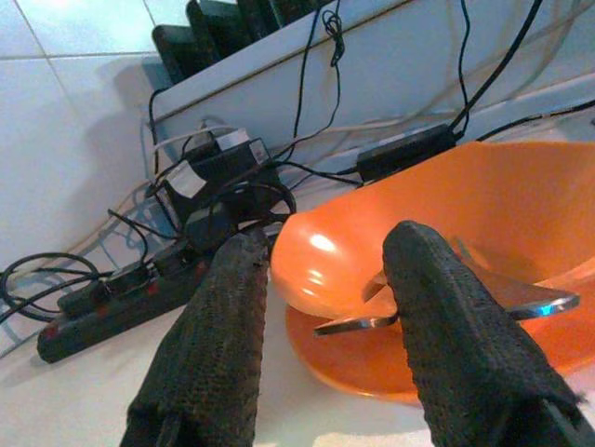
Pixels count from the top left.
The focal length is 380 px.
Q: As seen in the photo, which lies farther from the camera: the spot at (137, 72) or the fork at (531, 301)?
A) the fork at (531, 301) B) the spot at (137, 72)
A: B
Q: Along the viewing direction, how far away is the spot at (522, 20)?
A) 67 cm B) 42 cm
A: B
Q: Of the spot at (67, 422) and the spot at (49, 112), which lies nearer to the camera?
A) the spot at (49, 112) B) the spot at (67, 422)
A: B
